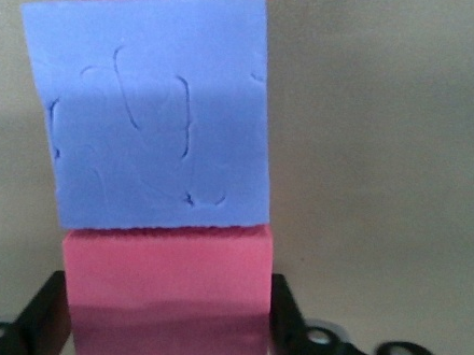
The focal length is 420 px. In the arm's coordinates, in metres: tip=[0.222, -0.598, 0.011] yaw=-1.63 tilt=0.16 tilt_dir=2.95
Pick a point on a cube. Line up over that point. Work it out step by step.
Cube: at (152, 81)
Spot straight below the gripper: (168, 302)
Error right in the image ≈ 0.002 m
Error up in the image ≈ 0.090 m
Image right, in the arm's axes = (cos(yaw), sin(yaw)) = (cos(-1.63), sin(-1.63)) = (-0.059, -0.998)
Image up, in the arm's axes = (-sin(yaw), cos(yaw)) = (0.998, -0.059)
Move = error right × image right + error up × image up = 0.002 × (-0.059, -0.998) + 0.090 × (0.998, -0.059) = (0.090, -0.007) m
Target = tip + move = (0.222, -0.598) + (0.090, -0.007) = (0.312, -0.605) m
Length of the move = √(0.090² + (-0.007)²) = 0.090 m
Lined up already (within 0.02 m)? 0.090 ≥ 0.02, so no
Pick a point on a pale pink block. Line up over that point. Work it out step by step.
Pale pink block: at (171, 303)
Spot straight below the gripper: (168, 302)
Error right in the image ≈ 0.005 m
Error up in the image ≈ 0.020 m
Image right, in the arm's axes = (cos(yaw), sin(yaw)) = (cos(-1.63), sin(-1.63)) = (-0.059, -0.998)
Image up, in the arm's axes = (-sin(yaw), cos(yaw)) = (0.998, -0.059)
Move = error right × image right + error up × image up = 0.005 × (-0.059, -0.998) + 0.020 × (0.998, -0.059) = (0.020, -0.006) m
Target = tip + move = (0.222, -0.598) + (0.020, -0.006) = (0.242, -0.604) m
Length of the move = √(0.020² + (-0.006)²) = 0.021 m
Lined up already (within 0.02 m)? 0.021 ≥ 0.02, so no
